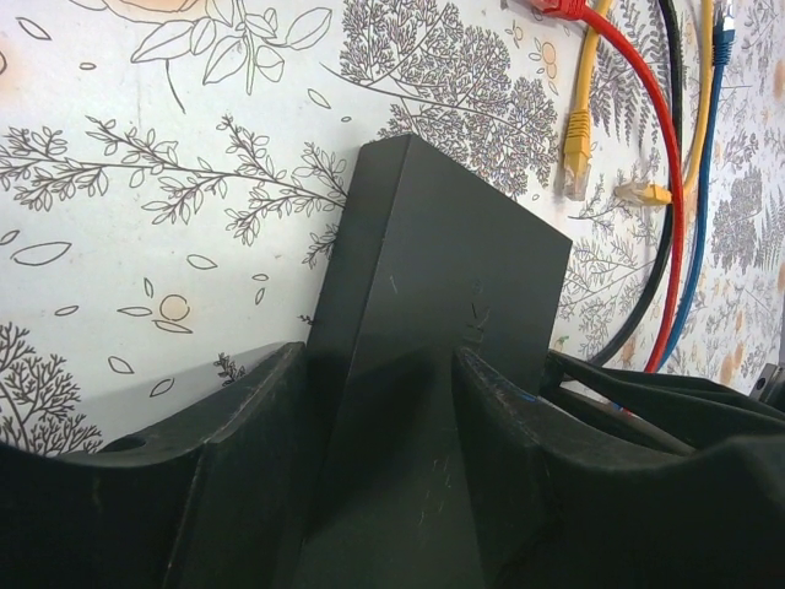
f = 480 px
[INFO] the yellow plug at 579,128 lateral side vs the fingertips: right
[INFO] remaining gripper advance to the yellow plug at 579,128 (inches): 5.3
